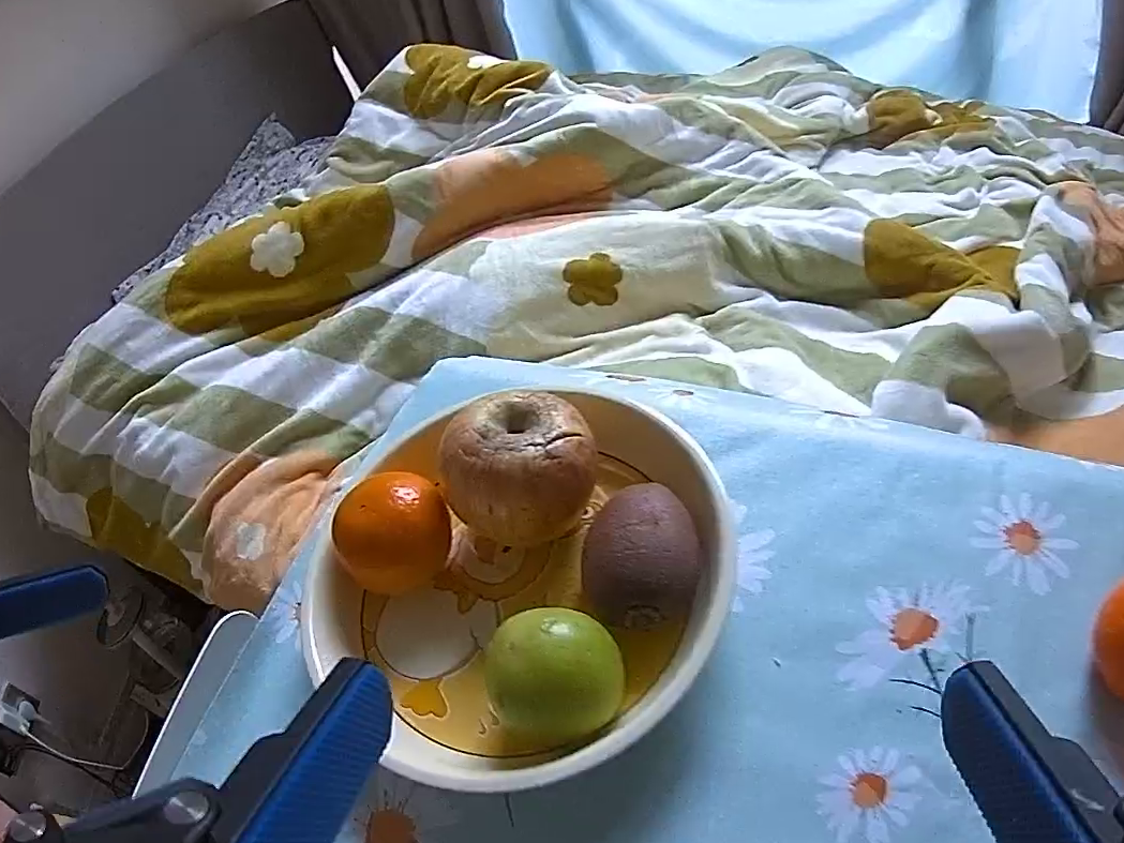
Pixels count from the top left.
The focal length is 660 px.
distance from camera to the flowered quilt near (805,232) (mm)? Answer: ~677 millimetres
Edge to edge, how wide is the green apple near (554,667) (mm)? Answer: ~50 millimetres
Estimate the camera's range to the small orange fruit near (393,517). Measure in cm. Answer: ~27.0 centimetres
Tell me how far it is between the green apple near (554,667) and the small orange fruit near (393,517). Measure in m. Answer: ~0.105 metres
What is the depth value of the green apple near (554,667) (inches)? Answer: ~8.7 inches
